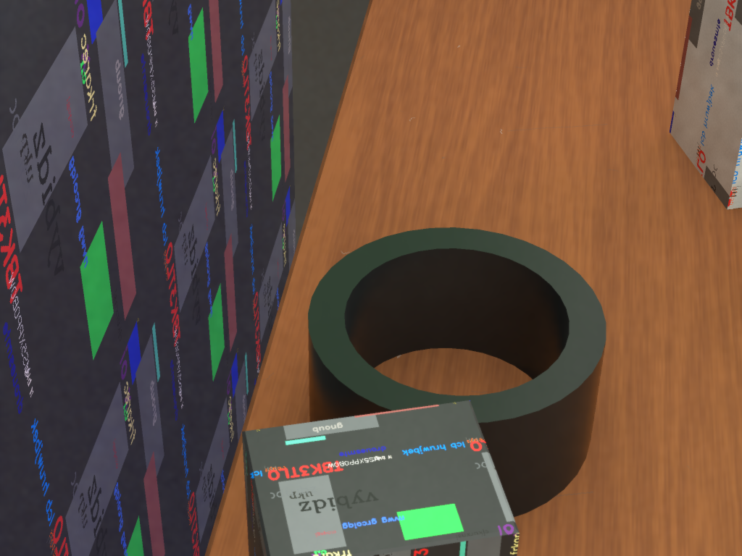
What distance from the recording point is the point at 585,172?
0.655 meters

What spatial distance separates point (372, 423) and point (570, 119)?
0.302 meters

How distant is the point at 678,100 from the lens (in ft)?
2.181

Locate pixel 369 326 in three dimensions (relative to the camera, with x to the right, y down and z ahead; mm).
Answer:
(0, 18, 540)

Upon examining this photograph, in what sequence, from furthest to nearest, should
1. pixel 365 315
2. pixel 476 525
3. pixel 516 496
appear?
pixel 365 315 → pixel 516 496 → pixel 476 525

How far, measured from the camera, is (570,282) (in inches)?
20.49

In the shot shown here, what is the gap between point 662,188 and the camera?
2.122 ft

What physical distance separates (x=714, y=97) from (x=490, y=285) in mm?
156

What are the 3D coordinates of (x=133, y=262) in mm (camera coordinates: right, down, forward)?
(-186, -12, 1174)

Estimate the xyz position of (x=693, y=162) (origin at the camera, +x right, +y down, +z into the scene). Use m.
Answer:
(0.142, -0.051, 0.659)

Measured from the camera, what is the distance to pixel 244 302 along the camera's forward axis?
166.1 centimetres

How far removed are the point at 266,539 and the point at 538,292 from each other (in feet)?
0.573

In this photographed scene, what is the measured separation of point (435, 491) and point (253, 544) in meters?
0.061

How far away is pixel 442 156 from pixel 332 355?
196mm

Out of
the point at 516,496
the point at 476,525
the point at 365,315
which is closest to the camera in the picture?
the point at 476,525

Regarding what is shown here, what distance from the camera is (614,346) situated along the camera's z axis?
1.861 ft

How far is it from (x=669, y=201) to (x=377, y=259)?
16.9 centimetres

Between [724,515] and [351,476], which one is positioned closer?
[351,476]

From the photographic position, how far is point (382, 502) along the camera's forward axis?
0.400 m

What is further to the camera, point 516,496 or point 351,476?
point 516,496

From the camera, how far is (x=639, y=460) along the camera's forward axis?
0.521m

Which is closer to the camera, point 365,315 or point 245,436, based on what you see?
point 245,436

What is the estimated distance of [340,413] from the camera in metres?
0.489
